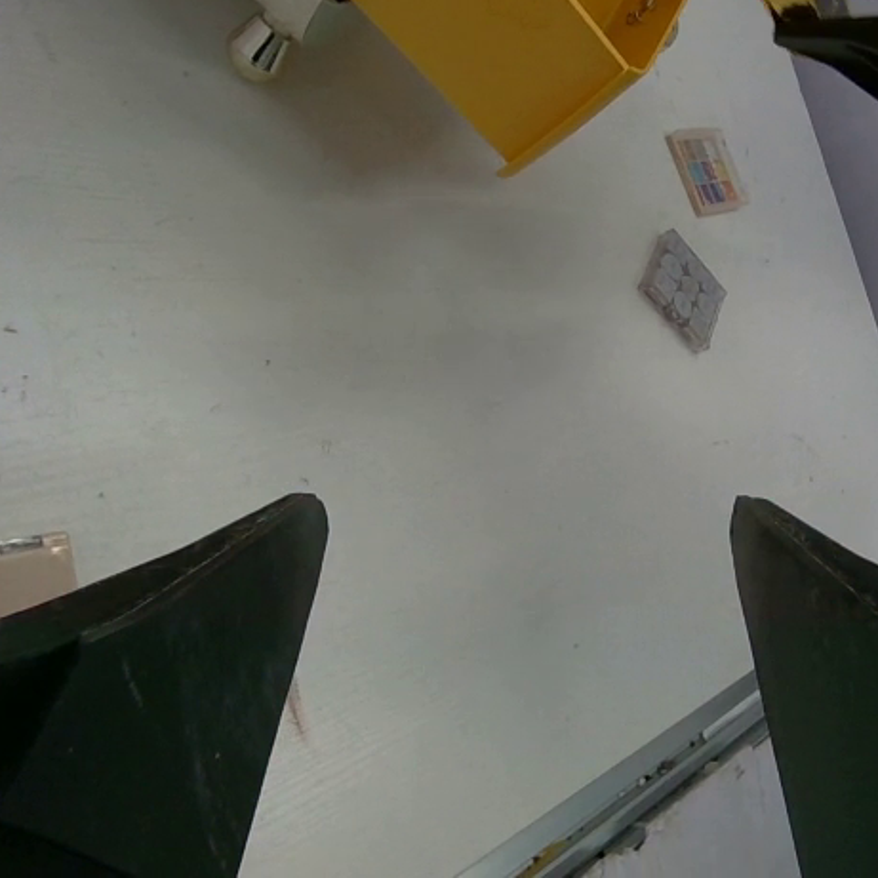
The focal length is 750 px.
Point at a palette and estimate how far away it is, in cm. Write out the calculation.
Pixel: (699, 149)
Endpoints: (691, 129), (723, 211)
Apparent span = √((723 − 691)² + (211 − 129)²) = 88 px
Actual span ≈ 7.3 cm
Distance from the camera = focal length × actual span ÷ apparent span = 750 × 7.3 ÷ 88 = 62.2 cm
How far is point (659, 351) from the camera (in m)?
0.526
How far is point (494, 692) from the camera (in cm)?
37.0
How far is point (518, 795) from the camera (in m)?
0.366
